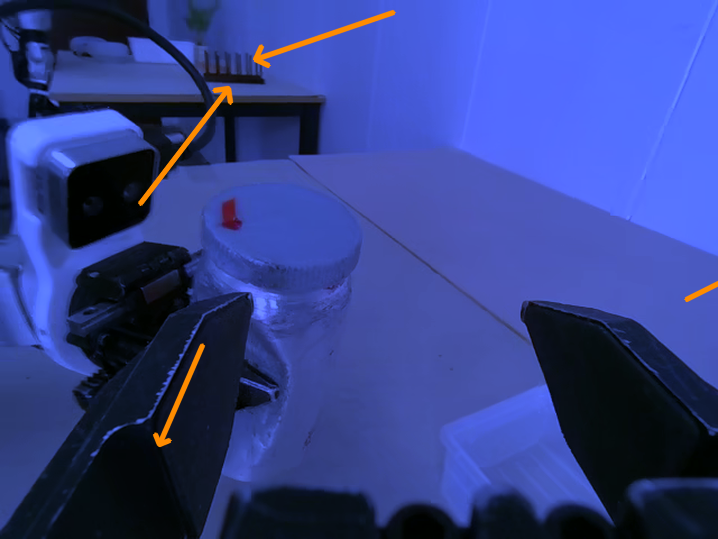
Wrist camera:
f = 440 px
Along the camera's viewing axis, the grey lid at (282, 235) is 6.1 inches out.
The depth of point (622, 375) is 2.8 inches.
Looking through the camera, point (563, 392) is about 3.4 inches away.
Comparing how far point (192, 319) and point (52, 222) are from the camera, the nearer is point (192, 319).
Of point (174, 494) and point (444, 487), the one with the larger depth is point (444, 487).
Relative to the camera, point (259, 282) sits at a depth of 5.7 inches.
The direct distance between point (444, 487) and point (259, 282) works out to 6.9 inches.
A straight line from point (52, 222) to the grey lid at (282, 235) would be 3.3 inches long.
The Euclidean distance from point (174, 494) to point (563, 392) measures 2.8 inches.
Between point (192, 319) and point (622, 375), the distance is 2.8 inches.
